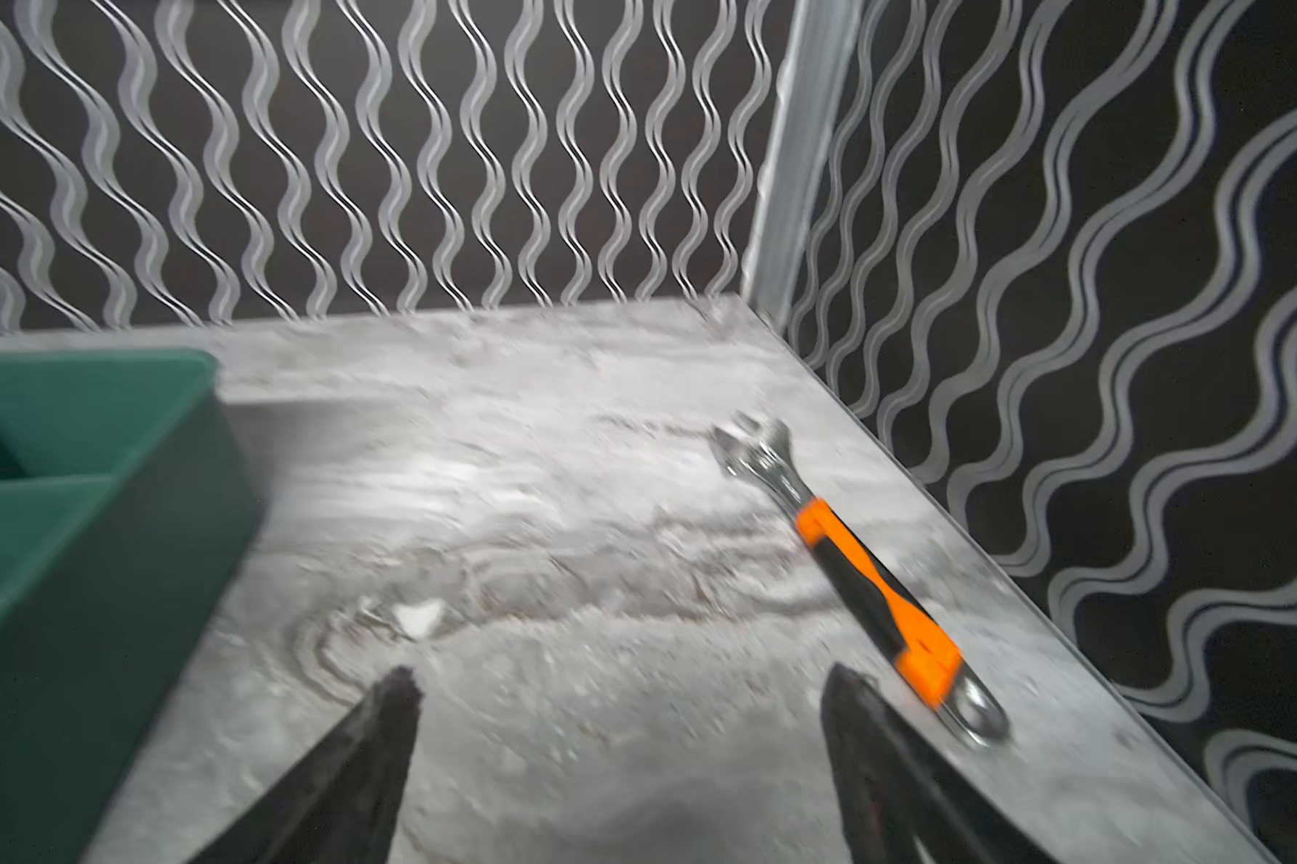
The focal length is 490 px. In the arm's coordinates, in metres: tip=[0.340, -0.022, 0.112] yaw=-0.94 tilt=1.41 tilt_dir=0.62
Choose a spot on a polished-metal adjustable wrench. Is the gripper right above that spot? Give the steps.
Polished-metal adjustable wrench: pixel (852, 573)
Where the gripper would land: below the image
Gap right in the image ~ 0.116 m
Gap up in the image ~ 0.100 m
Image right, in the arm's axes = (cos(yaw), sin(yaw)) = (cos(-0.94), sin(-0.94)) = (0.590, -0.808)
Image up, in the arm's axes = (-sin(yaw), cos(yaw)) = (0.808, 0.590)
Move = gap right * image right + gap up * image up = 0.116 * (0.590, -0.808) + 0.100 * (0.808, 0.590) = (0.149, -0.035) m
Target = tip + move = (0.340, -0.022) + (0.149, -0.035) = (0.489, -0.057) m
Length of the move = sqrt(0.149**2 + (-0.035)**2) = 0.153 m
Lined up (within 0.02 m)? 0.153 >= 0.02, so no
